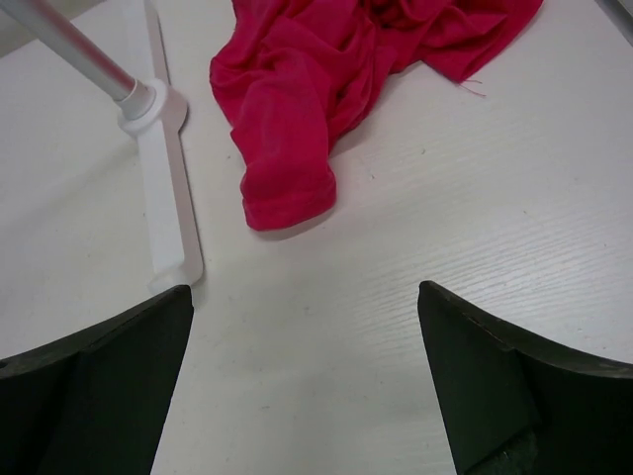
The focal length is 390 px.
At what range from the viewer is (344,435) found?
0.21 meters

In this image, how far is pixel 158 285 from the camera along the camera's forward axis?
26.2 cm

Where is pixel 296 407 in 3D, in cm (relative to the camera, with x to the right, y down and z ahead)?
(-1.3, 9.6, 22.4)

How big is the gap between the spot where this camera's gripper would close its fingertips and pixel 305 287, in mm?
101

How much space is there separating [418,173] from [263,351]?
0.15 m

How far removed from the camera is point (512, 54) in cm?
26.2

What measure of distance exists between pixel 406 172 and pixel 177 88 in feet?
0.80

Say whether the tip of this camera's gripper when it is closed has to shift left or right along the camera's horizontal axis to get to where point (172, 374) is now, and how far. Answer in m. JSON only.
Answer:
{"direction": "left", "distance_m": 0.043}

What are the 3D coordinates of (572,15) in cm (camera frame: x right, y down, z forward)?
(16.9, -15.0, 25.8)

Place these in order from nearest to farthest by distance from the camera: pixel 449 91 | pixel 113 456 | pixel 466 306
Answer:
pixel 113 456 < pixel 466 306 < pixel 449 91

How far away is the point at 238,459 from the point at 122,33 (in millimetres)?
459

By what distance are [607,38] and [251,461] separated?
13.22 inches

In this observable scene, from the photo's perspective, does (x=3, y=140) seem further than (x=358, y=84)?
Yes

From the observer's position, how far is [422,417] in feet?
0.66

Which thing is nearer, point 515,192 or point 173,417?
point 515,192

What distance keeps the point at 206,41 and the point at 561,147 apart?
0.33 metres

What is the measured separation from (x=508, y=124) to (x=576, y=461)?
0.23 metres

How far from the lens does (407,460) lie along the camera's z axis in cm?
19.6

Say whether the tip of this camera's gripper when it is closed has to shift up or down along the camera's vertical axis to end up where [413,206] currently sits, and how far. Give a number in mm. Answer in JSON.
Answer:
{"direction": "up", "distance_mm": 41}

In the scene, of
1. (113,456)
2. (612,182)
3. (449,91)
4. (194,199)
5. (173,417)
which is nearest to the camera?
(113,456)

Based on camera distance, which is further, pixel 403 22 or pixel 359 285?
pixel 403 22

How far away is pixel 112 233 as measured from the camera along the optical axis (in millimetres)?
326

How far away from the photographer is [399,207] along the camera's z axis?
248 mm

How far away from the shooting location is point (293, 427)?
0.723 ft

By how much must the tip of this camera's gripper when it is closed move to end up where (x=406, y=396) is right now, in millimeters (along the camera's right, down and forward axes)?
(52, 64, 58)

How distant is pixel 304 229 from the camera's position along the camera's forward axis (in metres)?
0.27

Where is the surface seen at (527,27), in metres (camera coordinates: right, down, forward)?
(0.144, -0.146, 0.265)
